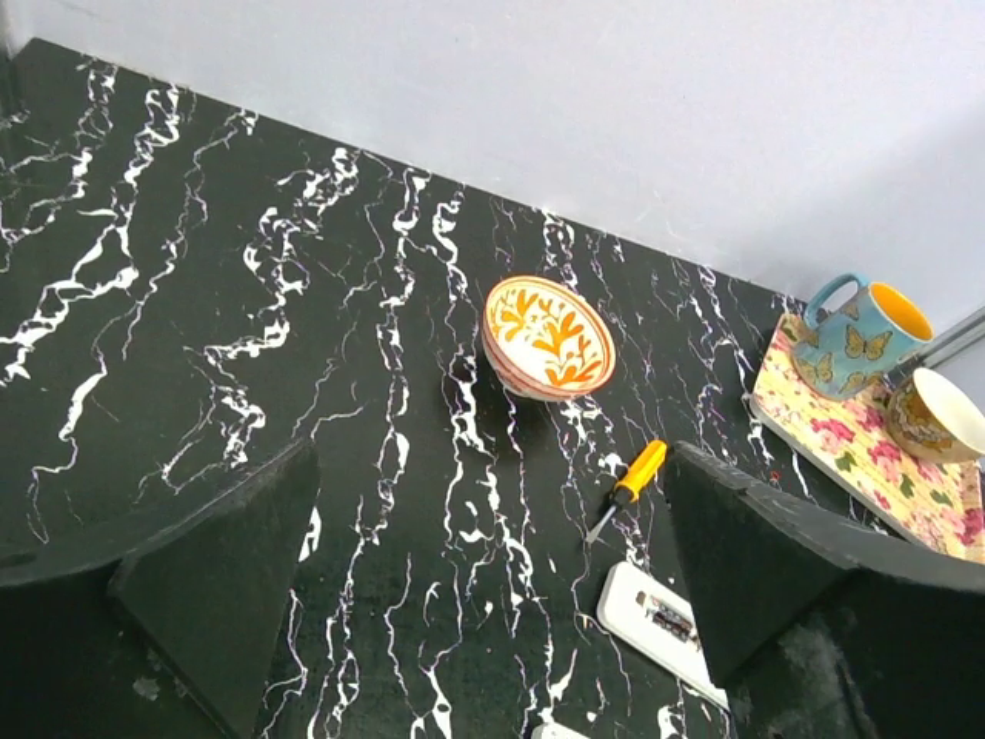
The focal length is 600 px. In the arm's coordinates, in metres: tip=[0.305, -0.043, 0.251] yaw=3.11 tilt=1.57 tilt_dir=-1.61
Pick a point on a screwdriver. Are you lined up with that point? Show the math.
Screwdriver: pixel (648, 462)
Where the gripper would land if it went straight down: (311, 676)
Error right in the image ≈ 0.236 m
Error up in the image ≈ 0.183 m
Image right, in the arm's axes = (cos(yaw), sin(yaw)) = (cos(3.11), sin(3.11)) = (-1.000, 0.032)
Image up, in the arm's axes = (-sin(yaw), cos(yaw)) = (-0.032, -1.000)
Move = error right · image right + error up · image up = 0.236 · (-1.000, 0.032) + 0.183 · (-0.032, -1.000) = (-0.242, -0.175) m
Target = tip + move = (0.305, -0.043) + (-0.242, -0.175) = (0.063, -0.218) m
Length of the move = √((-0.242)² + (-0.175)²) = 0.299 m
Lined up (within 0.02 m)? 0.299 ≥ 0.02, so no
